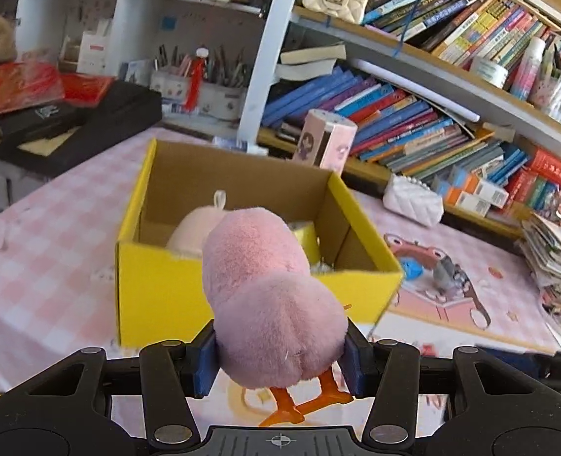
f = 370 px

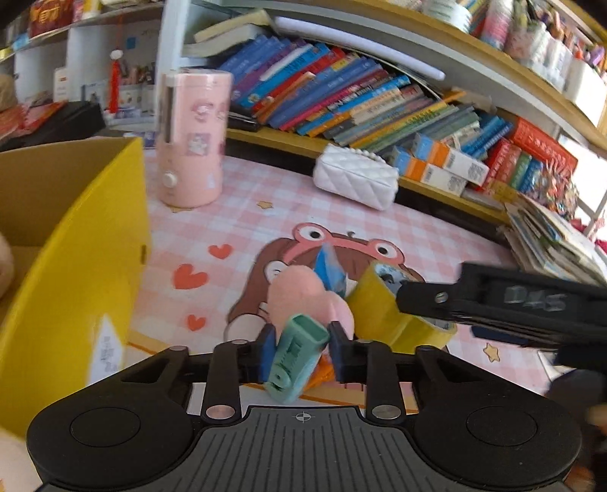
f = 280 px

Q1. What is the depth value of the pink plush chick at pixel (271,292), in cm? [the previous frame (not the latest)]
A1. Around 11.1 cm.

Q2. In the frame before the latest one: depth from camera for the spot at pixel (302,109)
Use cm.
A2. Around 78.4 cm.

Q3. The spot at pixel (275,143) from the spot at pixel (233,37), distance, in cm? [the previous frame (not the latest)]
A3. Around 38.8 cm.

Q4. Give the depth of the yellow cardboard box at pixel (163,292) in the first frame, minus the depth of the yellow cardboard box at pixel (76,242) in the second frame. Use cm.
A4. 16.0 cm.

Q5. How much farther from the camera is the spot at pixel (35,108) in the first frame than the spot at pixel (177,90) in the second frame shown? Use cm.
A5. 33.8 cm.

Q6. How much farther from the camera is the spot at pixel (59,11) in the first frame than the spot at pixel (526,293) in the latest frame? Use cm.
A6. 80.2 cm.

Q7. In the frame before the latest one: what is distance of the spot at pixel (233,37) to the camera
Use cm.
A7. Around 90.5 cm.

